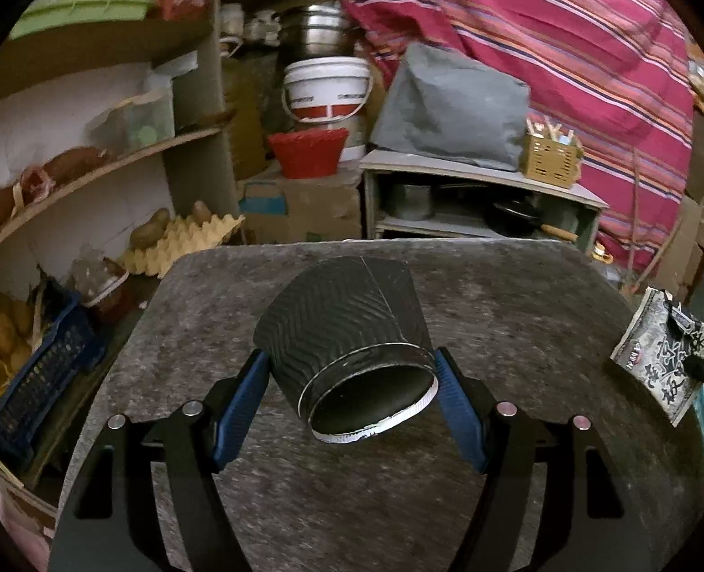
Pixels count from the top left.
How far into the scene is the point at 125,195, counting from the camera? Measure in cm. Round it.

57 cm

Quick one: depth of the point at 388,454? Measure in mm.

186 mm

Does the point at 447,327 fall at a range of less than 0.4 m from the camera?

yes

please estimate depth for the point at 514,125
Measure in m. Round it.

0.61 m

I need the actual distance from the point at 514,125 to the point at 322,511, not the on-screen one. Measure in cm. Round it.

91 cm

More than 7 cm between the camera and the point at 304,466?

yes

